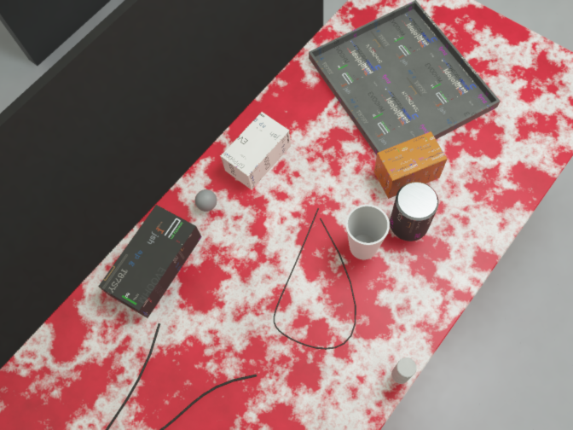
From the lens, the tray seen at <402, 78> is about 1.250 m away.
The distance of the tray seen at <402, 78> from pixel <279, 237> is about 0.435 m.
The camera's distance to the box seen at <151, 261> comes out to 1.065 m.
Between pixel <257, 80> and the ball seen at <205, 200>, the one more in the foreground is the ball seen at <205, 200>.
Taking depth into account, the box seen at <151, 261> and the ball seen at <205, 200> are 0.155 m apart.
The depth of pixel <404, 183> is 1.108 m.
